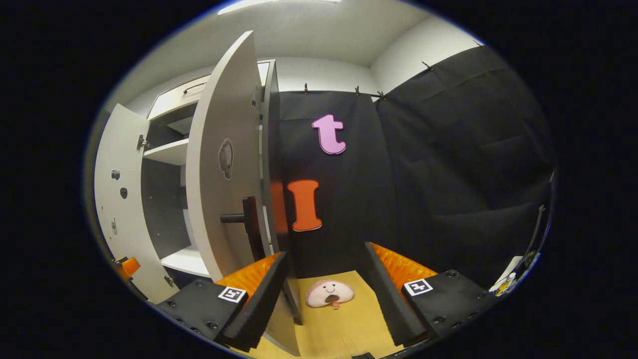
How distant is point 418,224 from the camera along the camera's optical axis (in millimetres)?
829

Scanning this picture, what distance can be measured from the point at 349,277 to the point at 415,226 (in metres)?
0.558

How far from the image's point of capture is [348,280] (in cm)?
79.0

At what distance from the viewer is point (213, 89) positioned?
107mm

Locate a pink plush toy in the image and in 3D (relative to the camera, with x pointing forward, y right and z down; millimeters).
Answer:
(328, 293), at (538, 39, 541)

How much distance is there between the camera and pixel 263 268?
0.109m

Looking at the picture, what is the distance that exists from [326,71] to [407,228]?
1563 mm

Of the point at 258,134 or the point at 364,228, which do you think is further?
the point at 364,228

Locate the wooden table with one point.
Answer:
(359,323)

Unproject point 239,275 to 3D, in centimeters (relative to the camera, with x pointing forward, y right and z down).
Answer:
(9.1, -6.0, 7.9)

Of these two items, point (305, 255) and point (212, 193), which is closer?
point (212, 193)

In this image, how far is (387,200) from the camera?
3.256 ft

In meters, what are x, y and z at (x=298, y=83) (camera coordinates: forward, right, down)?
(1.028, -0.167, -0.903)

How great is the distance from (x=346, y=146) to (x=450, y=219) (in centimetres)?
81.0

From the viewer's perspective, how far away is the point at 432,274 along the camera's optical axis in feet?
0.230

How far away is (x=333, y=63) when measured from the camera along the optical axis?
1.130 m

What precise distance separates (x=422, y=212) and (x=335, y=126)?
831 millimetres

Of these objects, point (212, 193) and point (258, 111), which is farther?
point (258, 111)

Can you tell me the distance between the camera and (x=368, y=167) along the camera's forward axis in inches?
39.31
